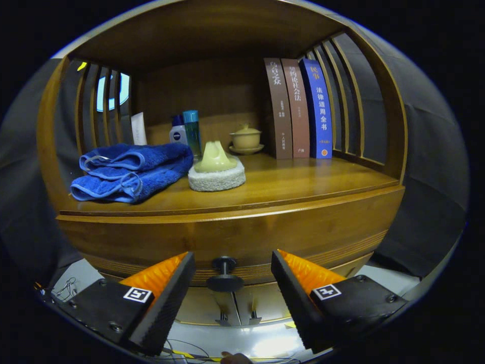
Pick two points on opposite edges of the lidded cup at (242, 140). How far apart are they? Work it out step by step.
Physical size ≈ 6.7 cm
Opposite edges: (231, 140), (259, 140)
Size in the image = 259 − 231 = 28 px
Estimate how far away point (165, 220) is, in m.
0.14
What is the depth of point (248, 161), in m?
0.32
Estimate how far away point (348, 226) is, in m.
0.14
